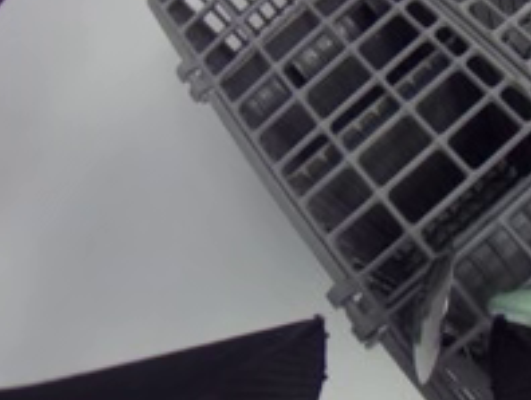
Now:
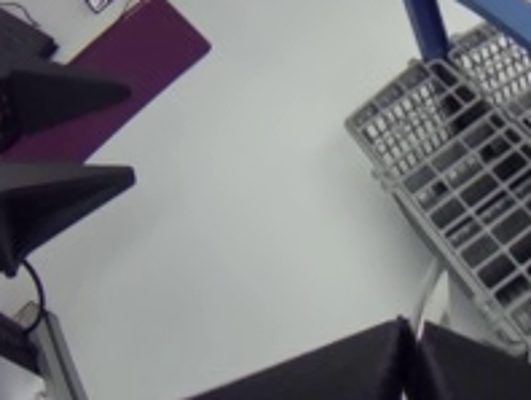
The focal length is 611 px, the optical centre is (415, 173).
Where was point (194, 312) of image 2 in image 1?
[43, 267]
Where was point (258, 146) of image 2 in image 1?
[106, 39]
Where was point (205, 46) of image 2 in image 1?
out of view
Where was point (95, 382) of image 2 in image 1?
out of view
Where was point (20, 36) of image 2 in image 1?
out of view
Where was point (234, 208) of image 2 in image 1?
[80, 124]
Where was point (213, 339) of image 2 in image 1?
[65, 302]
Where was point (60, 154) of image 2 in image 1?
out of view
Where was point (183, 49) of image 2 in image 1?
out of view
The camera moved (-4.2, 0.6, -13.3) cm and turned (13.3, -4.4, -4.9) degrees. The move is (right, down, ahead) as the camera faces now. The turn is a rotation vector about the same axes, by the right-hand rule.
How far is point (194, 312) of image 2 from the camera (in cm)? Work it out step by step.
Same point in image 1: (43, 267)
Lens distortion: too large to triangulate
Estimated depth ≈ 47.3 cm
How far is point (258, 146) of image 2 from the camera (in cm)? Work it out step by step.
Same point in image 1: (106, 39)
Lens distortion: too large to triangulate
Estimated depth ≈ 56.2 cm
